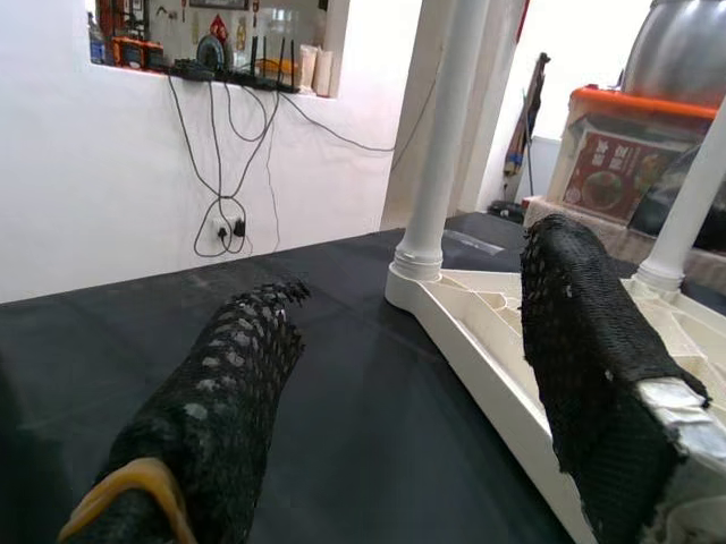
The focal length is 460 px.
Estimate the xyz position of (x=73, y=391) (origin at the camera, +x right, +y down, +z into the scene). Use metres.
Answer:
(-0.170, 0.075, 0.264)

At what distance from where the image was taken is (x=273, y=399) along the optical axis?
8.0 centimetres

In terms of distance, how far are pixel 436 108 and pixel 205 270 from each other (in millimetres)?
265

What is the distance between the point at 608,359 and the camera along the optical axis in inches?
2.44

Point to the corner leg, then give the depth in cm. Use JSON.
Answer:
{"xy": [442, 136], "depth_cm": 38.1}

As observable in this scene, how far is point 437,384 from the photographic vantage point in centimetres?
34.1

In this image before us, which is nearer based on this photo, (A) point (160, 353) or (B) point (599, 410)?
(B) point (599, 410)

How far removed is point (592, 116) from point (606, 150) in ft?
0.298

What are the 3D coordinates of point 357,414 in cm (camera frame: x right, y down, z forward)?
(-0.4, 9.7, 29.3)

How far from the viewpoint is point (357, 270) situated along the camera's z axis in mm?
523

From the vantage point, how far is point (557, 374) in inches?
2.89

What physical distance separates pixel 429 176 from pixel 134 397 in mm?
279

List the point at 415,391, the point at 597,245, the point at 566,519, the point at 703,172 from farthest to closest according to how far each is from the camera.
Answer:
the point at 703,172 → the point at 415,391 → the point at 566,519 → the point at 597,245

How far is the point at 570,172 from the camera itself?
3.754 feet

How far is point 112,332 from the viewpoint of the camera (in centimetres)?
32.5

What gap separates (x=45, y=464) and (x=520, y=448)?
0.821 feet

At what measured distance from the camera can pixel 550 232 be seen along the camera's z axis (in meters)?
0.082

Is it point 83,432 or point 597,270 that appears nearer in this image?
point 597,270
